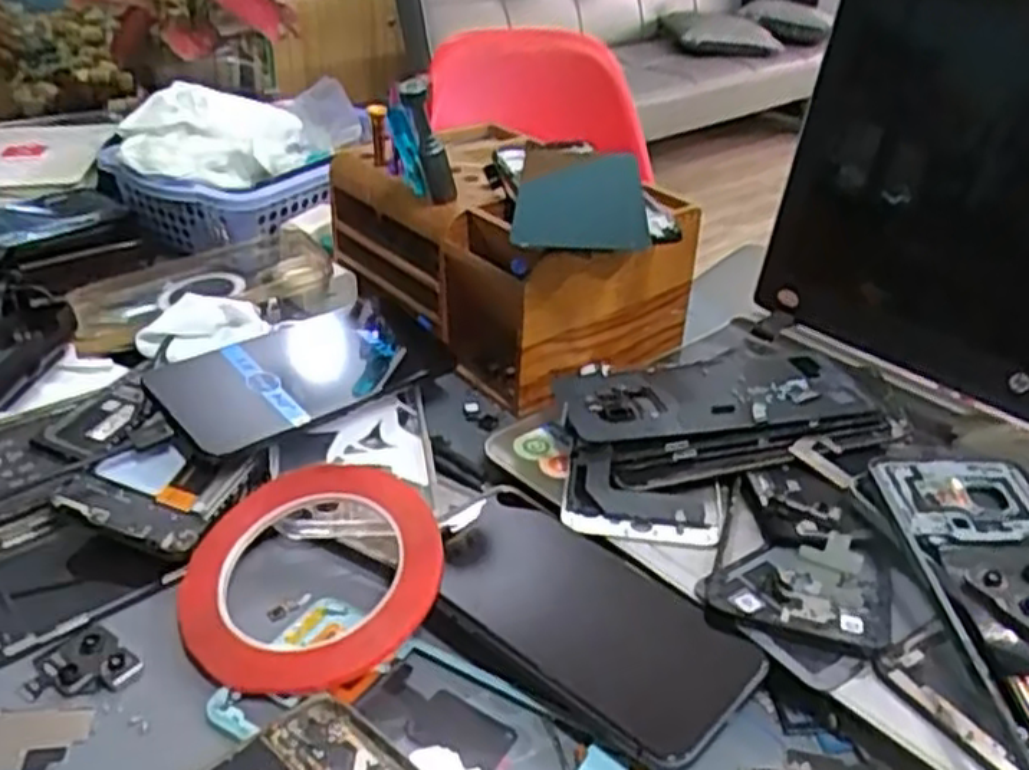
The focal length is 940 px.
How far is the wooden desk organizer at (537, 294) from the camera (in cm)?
60.3
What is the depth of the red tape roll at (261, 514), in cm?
40.5
